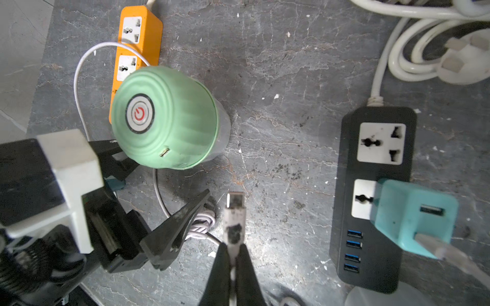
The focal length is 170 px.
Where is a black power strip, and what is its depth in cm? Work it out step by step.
Position in the image: (378, 130)
Opposite edges: (360, 286), (381, 106)
Span in the image = sqrt((381 - 360)^2 + (286 - 106)^2) = 181 px
Real span: about 15.7 cm
Depth = focal length * real span / span in the image = 170 * 15.7 / 181 = 14.7 cm
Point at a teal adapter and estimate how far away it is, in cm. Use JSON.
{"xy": [412, 209], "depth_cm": 11.3}
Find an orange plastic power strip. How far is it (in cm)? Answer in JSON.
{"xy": [140, 26], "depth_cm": 23.4}
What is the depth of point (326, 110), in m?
0.19
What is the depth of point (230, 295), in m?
0.07
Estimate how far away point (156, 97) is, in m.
0.13
